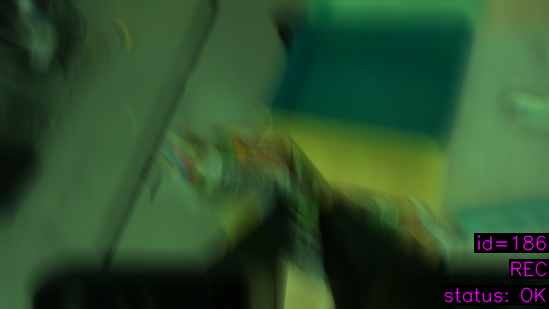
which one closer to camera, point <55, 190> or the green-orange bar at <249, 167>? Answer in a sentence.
It looks like the green-orange bar at <249, 167> is nearer.
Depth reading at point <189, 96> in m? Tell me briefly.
Depth: 1.89 m.
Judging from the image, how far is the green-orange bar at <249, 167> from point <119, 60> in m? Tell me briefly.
Looks like 2.80 m.
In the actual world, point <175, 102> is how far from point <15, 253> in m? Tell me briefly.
Somewhere around 1.68 m.
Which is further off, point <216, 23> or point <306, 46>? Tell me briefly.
Probably point <216, 23>.
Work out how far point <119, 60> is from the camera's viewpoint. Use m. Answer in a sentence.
I'd say 2.39 m.
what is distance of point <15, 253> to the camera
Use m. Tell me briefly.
Somewhere near 2.06 m.
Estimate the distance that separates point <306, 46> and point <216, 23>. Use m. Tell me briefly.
Straight line: 1.79 m.
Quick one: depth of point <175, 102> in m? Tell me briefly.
Around 1.92 m.
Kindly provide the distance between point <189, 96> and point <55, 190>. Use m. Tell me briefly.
1.34 m
